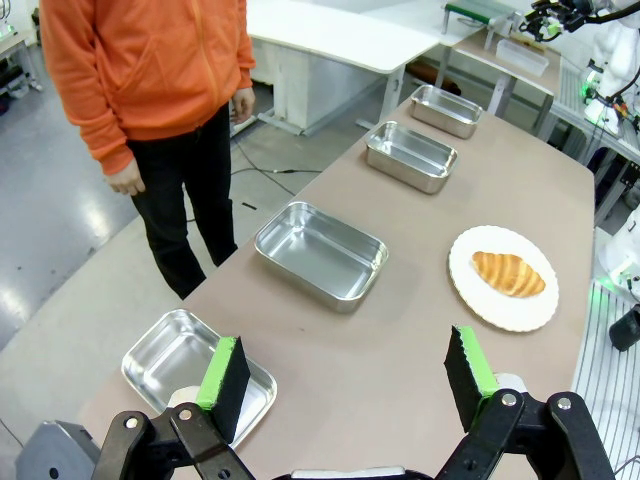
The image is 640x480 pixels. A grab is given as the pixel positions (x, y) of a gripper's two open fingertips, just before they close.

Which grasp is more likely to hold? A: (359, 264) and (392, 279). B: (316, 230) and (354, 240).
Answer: A

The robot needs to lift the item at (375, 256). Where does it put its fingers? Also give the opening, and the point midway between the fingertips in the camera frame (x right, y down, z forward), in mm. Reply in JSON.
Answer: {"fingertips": [[352, 283], [379, 299]], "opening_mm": 48, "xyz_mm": [69, 69, 537]}

